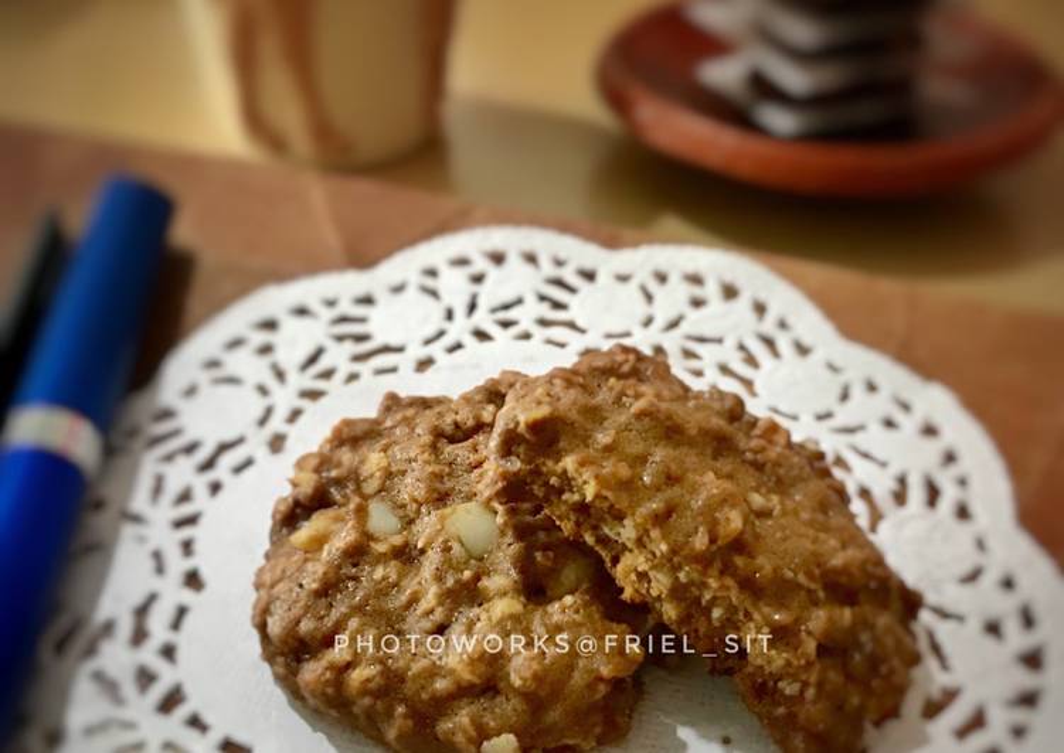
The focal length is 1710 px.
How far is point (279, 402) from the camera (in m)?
0.238
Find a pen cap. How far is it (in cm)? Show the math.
Position in the image: (99, 305)
Edge pixels: (65, 406), (142, 183)
Apparent size = √((142 - 65)² + (406 - 183)²) = 236 px
Real size ≈ 3.7 cm
Distance = focal length · real size / apparent size = 1710 · 3.7 / 236 = 26.8 cm
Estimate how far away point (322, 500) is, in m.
0.217
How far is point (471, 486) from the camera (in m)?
0.211
